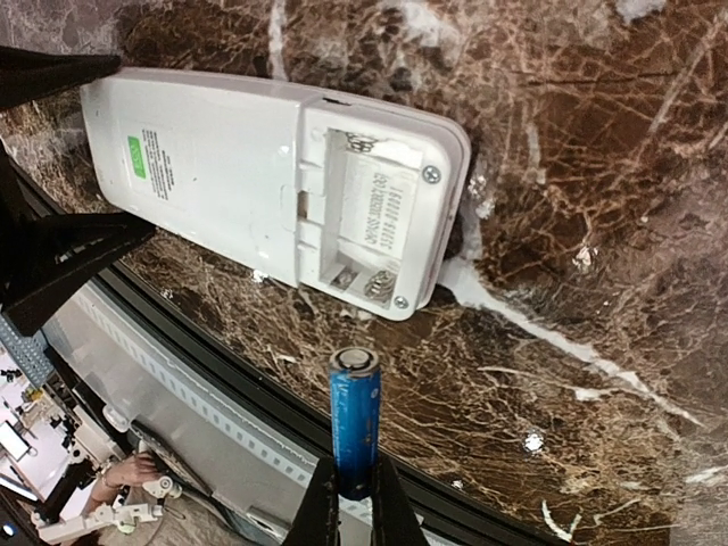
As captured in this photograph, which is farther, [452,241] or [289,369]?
[289,369]

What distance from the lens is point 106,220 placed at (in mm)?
156

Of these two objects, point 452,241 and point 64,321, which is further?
point 64,321

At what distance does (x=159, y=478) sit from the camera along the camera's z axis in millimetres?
671

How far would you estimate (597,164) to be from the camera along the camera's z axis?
70 mm

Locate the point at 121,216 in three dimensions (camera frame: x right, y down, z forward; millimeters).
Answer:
(-108, -26, 158)

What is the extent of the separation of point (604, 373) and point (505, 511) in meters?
0.12

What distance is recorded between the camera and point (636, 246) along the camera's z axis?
0.245 ft

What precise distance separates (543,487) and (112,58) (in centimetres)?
23.8

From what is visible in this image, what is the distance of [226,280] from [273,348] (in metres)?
0.04

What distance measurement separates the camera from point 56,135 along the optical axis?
0.17 metres

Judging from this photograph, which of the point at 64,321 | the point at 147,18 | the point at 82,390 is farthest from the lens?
the point at 82,390

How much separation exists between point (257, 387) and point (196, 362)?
0.06 m

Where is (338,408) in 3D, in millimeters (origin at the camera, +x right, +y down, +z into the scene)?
(-3, 28, 76)

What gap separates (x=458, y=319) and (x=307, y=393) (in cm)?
9.6

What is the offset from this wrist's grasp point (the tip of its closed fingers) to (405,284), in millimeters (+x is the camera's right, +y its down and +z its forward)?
(12, -49, 2)

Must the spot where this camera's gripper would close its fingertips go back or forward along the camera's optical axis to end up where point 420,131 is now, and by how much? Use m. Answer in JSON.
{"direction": "back", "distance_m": 0.020}

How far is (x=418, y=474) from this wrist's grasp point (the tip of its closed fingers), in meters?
0.11

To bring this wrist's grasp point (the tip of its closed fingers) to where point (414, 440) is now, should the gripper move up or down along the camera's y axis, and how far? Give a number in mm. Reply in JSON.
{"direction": "down", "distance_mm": 23}

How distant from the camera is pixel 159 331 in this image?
0.767ft

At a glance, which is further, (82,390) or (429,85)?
(82,390)

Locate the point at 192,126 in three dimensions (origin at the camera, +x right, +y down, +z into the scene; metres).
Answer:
(-0.043, -0.039, 0.093)

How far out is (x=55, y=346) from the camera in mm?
565

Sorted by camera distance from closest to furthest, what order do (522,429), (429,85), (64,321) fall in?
(429,85) → (522,429) → (64,321)

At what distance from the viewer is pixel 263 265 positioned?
0.367 ft

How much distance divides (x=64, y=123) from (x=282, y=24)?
153mm

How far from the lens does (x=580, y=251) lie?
0.273 feet
